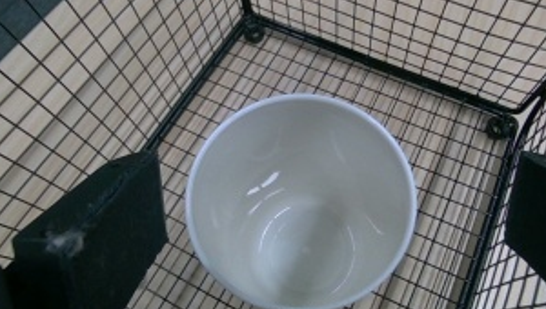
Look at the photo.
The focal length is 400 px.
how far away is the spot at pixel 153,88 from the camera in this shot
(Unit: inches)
11.2 inches
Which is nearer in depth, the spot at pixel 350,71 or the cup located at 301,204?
the cup located at 301,204
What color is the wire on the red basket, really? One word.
Black
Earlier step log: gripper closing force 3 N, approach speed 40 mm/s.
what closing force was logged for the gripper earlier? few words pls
3 N closing force
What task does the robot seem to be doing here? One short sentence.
It seems to be picking up a white cup from a wire basket or placing it there.
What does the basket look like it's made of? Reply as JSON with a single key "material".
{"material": "metal wire"}
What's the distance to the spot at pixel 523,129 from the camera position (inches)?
9.0 inches
